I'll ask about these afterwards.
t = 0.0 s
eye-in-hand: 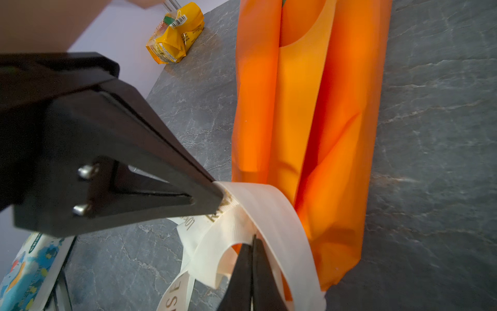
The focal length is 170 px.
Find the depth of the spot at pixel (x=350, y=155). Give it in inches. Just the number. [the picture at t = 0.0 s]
3.6
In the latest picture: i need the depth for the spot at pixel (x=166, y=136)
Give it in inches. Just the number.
3.8
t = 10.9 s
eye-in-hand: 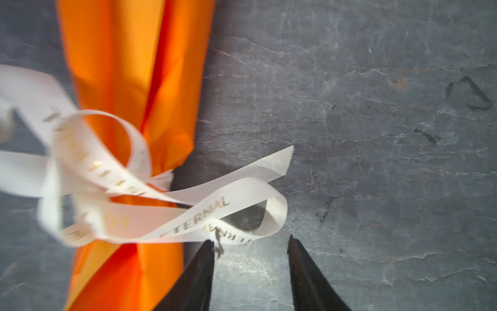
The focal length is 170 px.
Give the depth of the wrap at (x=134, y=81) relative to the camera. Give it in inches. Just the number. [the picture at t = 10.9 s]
5.3
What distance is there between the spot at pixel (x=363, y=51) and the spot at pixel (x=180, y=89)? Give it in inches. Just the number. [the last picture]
8.0
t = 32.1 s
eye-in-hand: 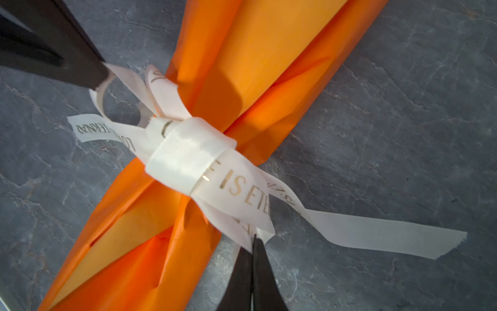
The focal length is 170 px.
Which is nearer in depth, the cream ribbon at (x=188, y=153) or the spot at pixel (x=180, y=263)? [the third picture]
cream ribbon at (x=188, y=153)
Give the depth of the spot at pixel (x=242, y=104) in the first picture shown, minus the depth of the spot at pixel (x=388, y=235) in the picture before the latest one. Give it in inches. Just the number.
-1.8
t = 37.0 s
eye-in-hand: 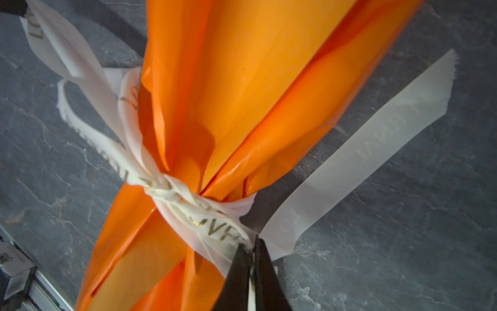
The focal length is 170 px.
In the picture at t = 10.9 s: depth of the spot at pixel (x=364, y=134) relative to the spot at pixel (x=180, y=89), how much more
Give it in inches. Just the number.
1.9
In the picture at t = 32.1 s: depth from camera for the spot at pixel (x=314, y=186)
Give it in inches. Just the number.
6.4
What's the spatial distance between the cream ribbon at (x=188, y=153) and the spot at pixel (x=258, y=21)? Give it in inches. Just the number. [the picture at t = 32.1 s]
2.7
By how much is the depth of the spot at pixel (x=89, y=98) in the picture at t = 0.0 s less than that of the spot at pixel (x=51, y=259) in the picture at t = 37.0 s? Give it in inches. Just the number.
4.8
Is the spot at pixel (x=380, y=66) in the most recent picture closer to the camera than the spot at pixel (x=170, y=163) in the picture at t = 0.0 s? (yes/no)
no
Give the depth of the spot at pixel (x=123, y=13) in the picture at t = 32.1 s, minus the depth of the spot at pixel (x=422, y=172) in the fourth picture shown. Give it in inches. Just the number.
3.1
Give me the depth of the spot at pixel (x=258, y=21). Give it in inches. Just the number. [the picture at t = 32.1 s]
3.3
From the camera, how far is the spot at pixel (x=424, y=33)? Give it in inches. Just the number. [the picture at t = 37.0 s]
4.1
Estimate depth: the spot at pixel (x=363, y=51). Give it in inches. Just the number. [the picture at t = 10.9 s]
7.9
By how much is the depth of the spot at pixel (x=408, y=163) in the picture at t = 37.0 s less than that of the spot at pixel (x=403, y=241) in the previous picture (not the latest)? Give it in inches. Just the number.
1.7
